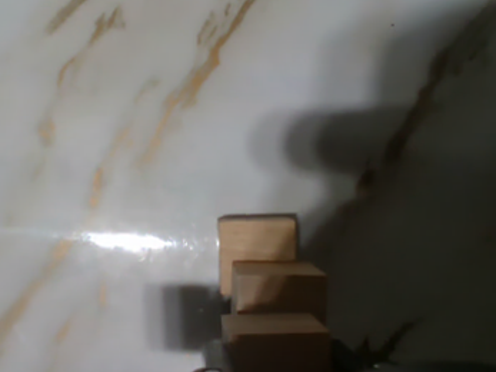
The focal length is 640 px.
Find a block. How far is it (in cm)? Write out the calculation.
Position in the image: (258, 238)
Edges: (219, 255), (295, 255)
Apparent size = 295 − 219 = 76 px
Real size ≈ 3.0 cm
Distance from the camera = focal length × real size / apparent size = 640 × 3.0 / 76 = 25.3 cm
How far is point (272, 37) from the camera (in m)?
0.28
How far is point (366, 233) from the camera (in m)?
0.28
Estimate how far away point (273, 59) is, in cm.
28.1
